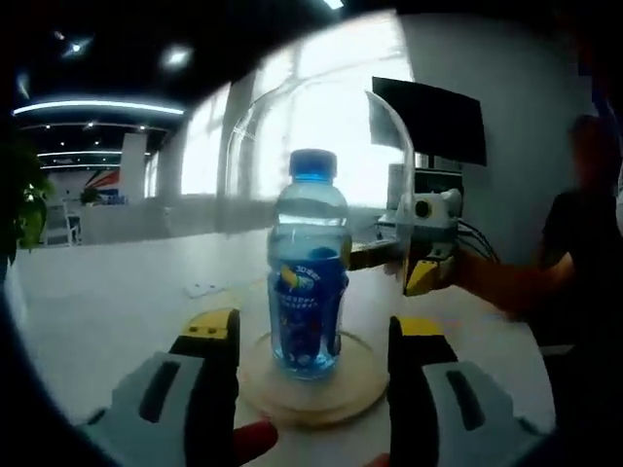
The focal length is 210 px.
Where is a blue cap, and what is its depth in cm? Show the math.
Pixel: (316, 164)
Edges: (290, 164), (336, 164)
Span in the image = 336 - 290 = 46 px
Real span ≈ 3.5 cm
Depth = focal length * real span / span in the image = 210 * 3.5 / 46 = 16.0 cm
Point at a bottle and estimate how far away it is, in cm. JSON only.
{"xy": [308, 238], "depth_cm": 14.2}
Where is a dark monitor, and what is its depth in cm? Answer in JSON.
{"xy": [442, 119], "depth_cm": 77.0}
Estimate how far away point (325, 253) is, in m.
0.144
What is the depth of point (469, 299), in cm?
34.9
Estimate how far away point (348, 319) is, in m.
0.318
